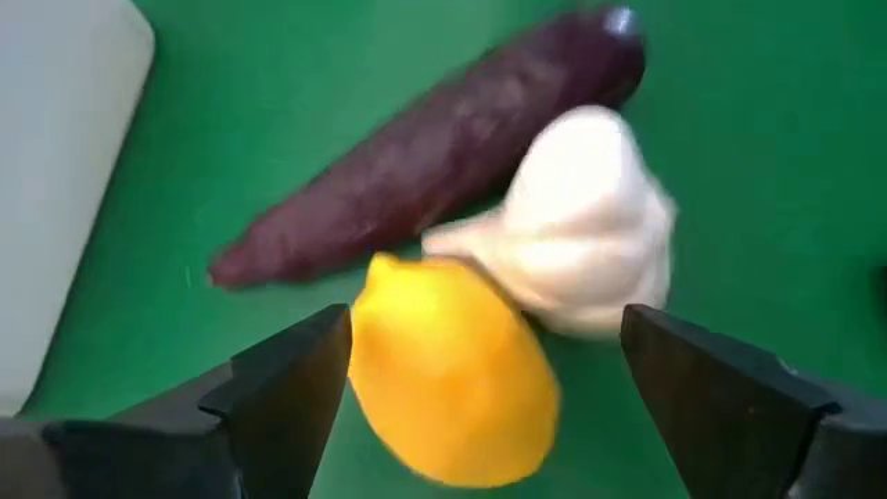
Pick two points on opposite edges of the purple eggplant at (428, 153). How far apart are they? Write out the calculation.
Actual size ≈ 3.5 cm
Edge pixels: (399, 112), (465, 207)
Size in pixels = √((465 − 399)² + (207 − 112)²) = 116 px
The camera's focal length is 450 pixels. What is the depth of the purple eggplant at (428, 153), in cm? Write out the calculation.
Depth = focal length × actual size / size in pixels = 450 × 3.5 / 116 = 13.6 cm
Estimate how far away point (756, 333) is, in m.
0.15
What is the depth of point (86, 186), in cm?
15.8
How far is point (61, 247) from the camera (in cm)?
15.3
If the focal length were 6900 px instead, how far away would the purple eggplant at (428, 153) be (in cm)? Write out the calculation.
Depth = focal length × actual size / size in pixels = 6900 × 3.5 / 116 = 208.2 cm
